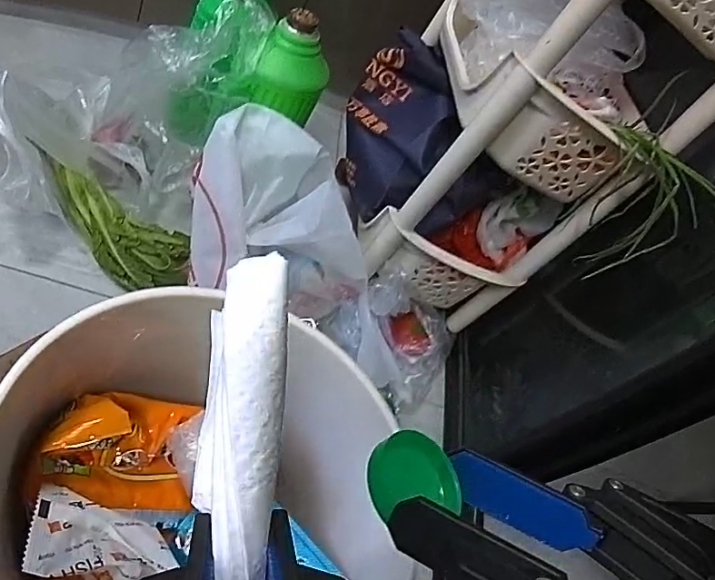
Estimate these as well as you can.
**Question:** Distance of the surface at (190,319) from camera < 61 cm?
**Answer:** yep

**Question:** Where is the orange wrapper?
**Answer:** Inside the pale bin.

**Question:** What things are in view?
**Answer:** There is a bin with wrappers, a rolled white item, plastic bags, leafy greens, a green bottle, a dark blue bag, a basket rack, a round green object and parts of a gripper.

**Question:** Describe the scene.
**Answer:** A gripper holds a rolled white item over a pale bin with wrappers inside. Behind the bin, plastic bags, leafy greens and a green bottle sit on a tiled floor. A cream rack with perforated baskets stands to the right, holding bags and some thin green stalks.

